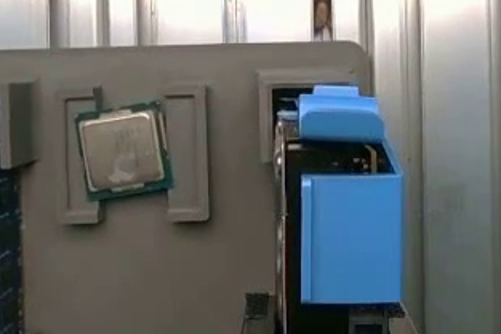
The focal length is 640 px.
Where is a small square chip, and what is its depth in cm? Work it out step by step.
Pixel: (122, 141)
Edge pixels: (117, 109), (131, 194)
Size in pixels = √((131 − 117)² + (194 − 109)²) = 86 px
Actual size ≈ 3.6 cm
Depth = focal length × actual size / size in pixels = 640 × 3.6 / 86 = 26.8 cm
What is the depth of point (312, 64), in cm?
27.6
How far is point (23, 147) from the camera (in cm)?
26.4
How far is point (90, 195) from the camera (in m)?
0.268
